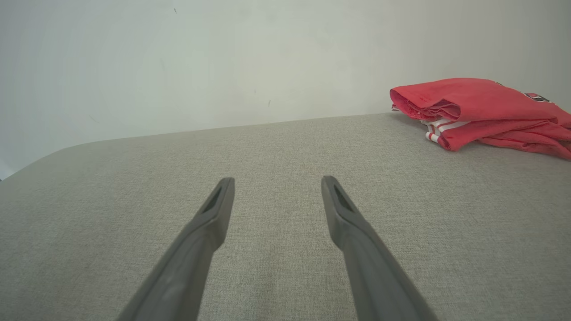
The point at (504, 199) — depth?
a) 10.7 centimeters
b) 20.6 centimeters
b)
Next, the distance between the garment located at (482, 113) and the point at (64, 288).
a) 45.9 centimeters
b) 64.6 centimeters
a)
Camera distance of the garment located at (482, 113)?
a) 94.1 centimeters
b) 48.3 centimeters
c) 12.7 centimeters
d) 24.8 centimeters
d)
